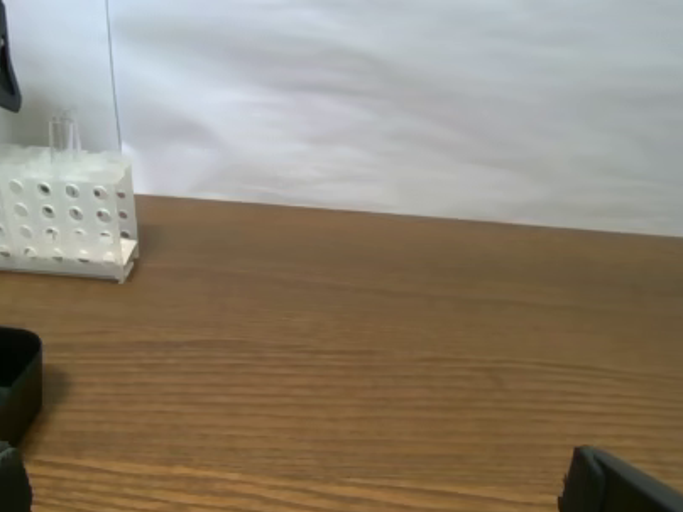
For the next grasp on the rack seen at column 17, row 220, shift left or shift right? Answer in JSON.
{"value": "left"}
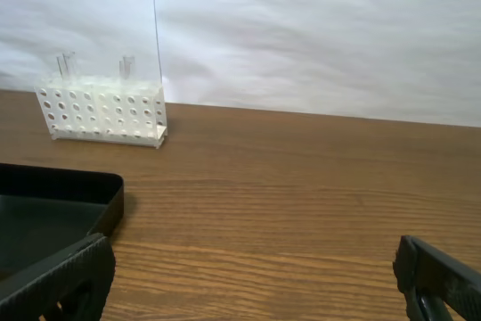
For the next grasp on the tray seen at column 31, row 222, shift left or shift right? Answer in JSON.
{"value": "left"}
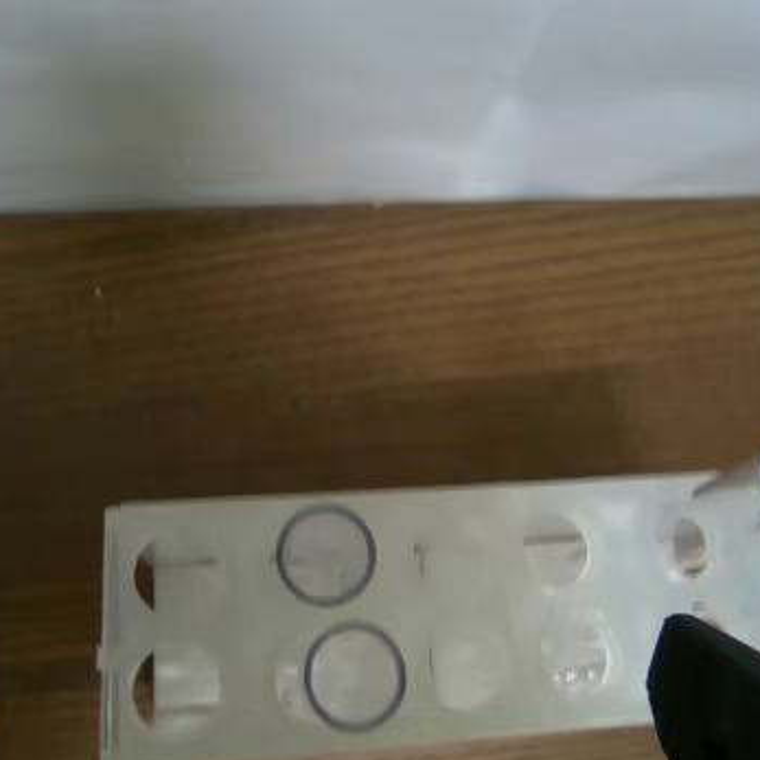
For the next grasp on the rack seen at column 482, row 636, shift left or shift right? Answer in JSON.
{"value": "right"}
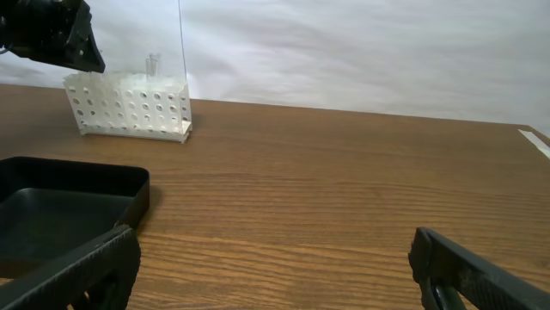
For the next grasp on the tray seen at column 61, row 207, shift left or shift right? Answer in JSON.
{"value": "left"}
